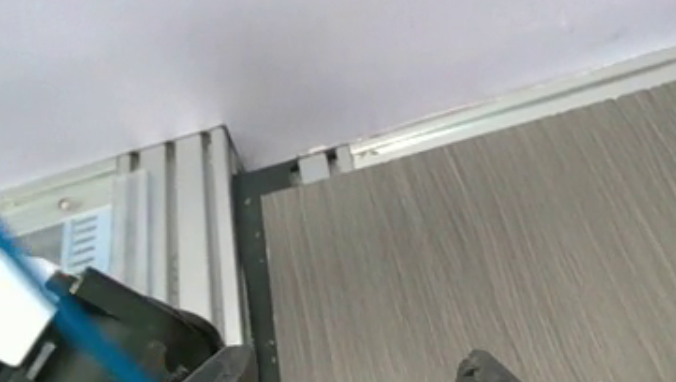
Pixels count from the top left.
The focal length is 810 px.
[INFO] the spot at 259,225 distance from viewpoint: 22.9 in.
[INFO] the spot at 613,15 distance from viewpoint: 25.1 in.
[INFO] the spot at 660,236 distance from viewpoint: 18.5 in.
[INFO] the spot at 575,88 distance from viewpoint: 24.3 in.
[INFO] the spot at 405,62 distance from viewpoint: 25.2 in.
[INFO] the spot at 173,66 distance from viewpoint: 24.4 in.
[INFO] the spot at 249,240 z-depth: 22.5 in.
